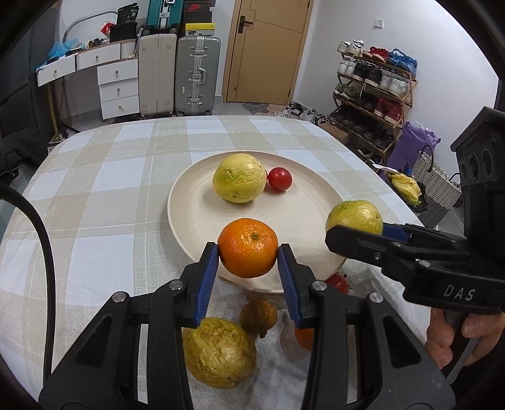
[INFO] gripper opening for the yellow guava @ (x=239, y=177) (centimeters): 6.3
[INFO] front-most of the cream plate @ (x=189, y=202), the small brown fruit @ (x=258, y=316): small brown fruit
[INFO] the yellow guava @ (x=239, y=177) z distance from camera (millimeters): 223
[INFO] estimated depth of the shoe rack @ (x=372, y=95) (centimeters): 152.4
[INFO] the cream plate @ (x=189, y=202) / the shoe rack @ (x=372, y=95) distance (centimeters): 219.5
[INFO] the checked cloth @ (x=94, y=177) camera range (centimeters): 25.8
